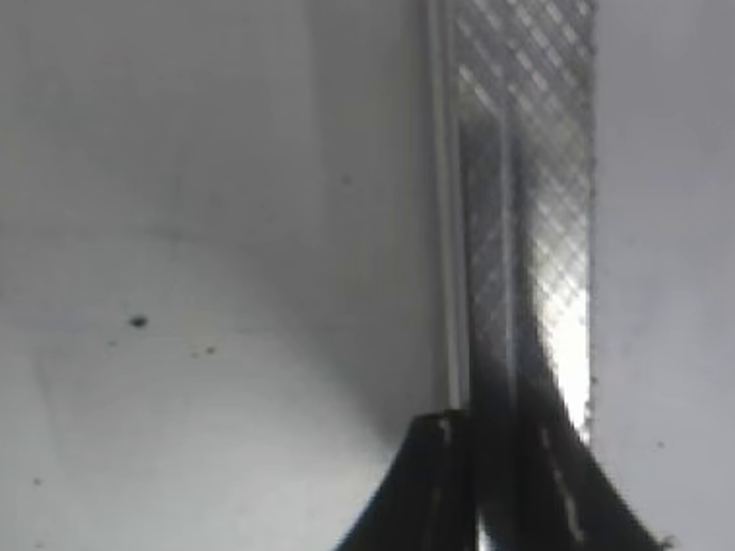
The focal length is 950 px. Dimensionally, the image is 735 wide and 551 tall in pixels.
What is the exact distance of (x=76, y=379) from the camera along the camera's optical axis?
4.82 inches

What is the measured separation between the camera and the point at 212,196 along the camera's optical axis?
0.373 ft

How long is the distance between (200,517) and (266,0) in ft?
0.225

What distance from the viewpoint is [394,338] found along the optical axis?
124 mm

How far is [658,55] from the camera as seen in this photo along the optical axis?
0.355 ft

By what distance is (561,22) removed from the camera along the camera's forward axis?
10.2 cm

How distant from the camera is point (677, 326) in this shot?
0.123 meters

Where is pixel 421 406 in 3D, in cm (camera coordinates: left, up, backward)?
(-0.7, -1.7, -12.8)

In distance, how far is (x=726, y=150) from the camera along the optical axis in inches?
4.48

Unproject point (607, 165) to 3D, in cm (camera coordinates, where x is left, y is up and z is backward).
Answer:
(-2.9, 1.3, -11.3)

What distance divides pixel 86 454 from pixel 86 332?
0.057 ft

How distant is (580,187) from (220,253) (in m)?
0.044

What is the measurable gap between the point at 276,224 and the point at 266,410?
2.6cm

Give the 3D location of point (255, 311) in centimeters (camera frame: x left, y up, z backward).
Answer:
(1.4, -0.4, -12.0)

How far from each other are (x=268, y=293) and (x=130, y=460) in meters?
0.029

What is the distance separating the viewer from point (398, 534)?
89mm

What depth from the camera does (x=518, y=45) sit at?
10.3cm
